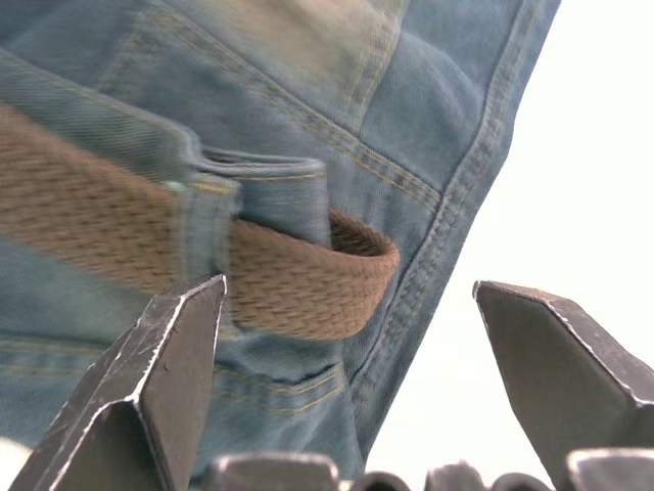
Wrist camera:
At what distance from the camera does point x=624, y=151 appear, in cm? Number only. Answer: 21.8
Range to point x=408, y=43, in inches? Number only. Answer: 7.0
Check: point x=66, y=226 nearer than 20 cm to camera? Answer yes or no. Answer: yes
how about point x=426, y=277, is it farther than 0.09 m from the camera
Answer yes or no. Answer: yes
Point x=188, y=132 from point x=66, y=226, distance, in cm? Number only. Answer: 4.5
